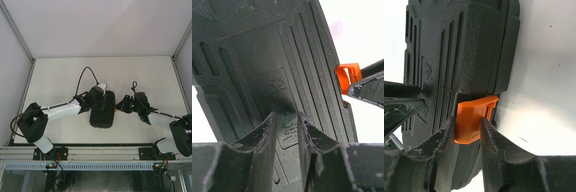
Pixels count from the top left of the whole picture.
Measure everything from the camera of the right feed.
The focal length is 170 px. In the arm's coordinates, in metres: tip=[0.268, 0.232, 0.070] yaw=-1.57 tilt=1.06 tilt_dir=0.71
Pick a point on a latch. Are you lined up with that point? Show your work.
Latch: at (470, 120)
Spot straight below the gripper: (508, 109)
Offset right in the picture ≈ 0.013 m (measured parallel to the ground, though from here the point appears left of the landing spot)
Offset up in the picture ≈ 0.003 m
Picture right, in the arm's axes = (cos(yaw), sin(yaw)) = (cos(-1.57), sin(-1.57)) = (0.001, -1.000)
Picture up, in the arm's axes = (-sin(yaw), cos(yaw)) = (1.000, 0.001)
Move = offset right × picture right + offset up × picture up = 0.013 × (0.001, -1.000) + 0.003 × (1.000, 0.001) = (0.003, -0.013) m
Target = tip + move = (0.268, 0.232) + (0.003, -0.013) = (0.271, 0.219) m
Distance to move = √(0.003² + (-0.013)²) = 0.013 m
Lined up (within 0.02 m)? 0.013 < 0.02, so yes
